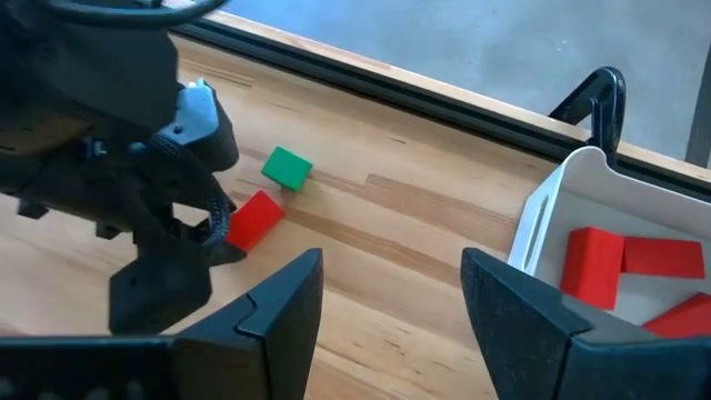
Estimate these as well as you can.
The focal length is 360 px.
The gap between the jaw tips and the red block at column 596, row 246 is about 25.8 cm.
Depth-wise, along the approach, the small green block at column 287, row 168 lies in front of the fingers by 22.1 cm.
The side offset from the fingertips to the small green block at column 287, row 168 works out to 7.9 cm to the left.
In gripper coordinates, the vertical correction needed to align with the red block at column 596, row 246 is 8.1 cm down.
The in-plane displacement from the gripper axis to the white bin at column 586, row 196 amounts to 19.3 cm to the right and 5.4 cm down.
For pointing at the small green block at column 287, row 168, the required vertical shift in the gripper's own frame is down.
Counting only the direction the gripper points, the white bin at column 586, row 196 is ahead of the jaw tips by 21.0 cm.
